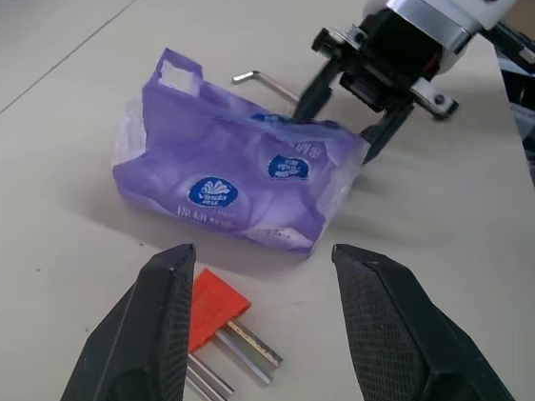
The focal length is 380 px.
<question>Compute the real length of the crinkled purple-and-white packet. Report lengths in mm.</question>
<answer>134 millimetres</answer>
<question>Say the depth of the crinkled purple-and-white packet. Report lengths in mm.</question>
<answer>207 millimetres</answer>
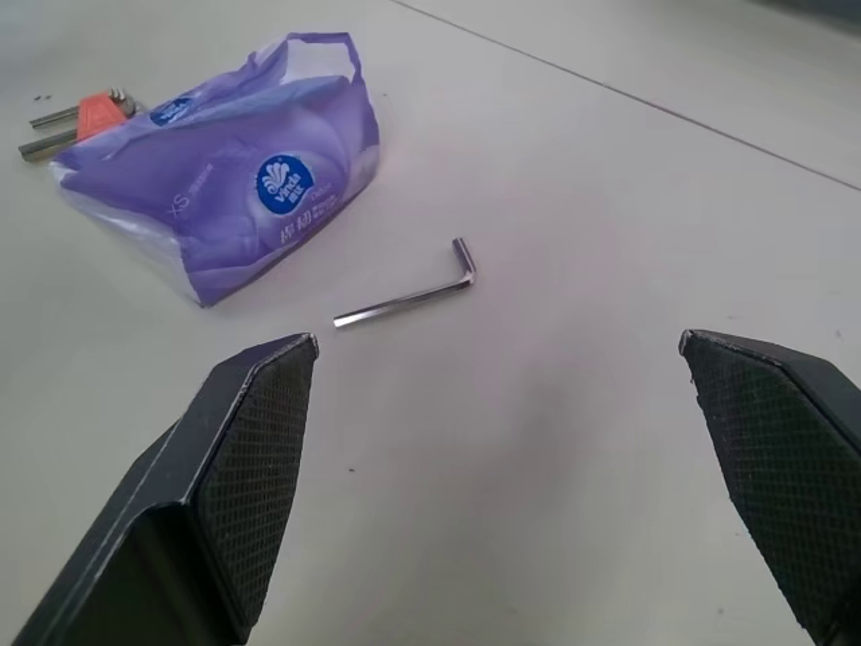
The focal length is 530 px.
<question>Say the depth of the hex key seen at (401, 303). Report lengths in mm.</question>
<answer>227 millimetres</answer>
